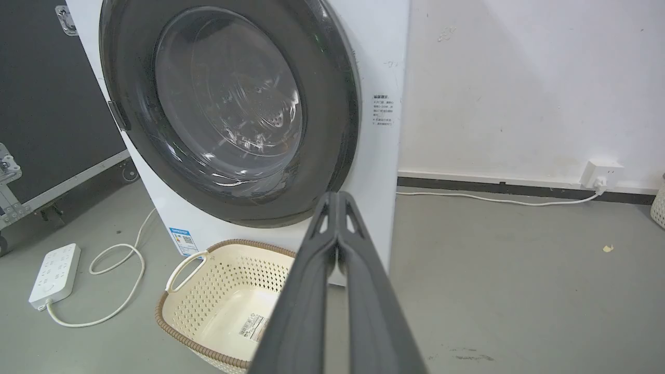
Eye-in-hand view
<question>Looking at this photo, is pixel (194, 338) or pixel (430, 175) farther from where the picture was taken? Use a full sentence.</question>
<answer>From the camera's viewpoint, the farther of pixel (194, 338) and pixel (430, 175) is pixel (430, 175).</answer>
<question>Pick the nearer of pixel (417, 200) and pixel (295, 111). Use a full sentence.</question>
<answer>Out of pixel (417, 200) and pixel (295, 111), closest to the camera is pixel (295, 111).</answer>
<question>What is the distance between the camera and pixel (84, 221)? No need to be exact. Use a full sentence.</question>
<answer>Seen from the camera, pixel (84, 221) lies at a depth of 39 inches.</answer>
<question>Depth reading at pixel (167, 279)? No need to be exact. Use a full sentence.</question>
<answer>Pixel (167, 279) sits 29 inches from the camera.</answer>
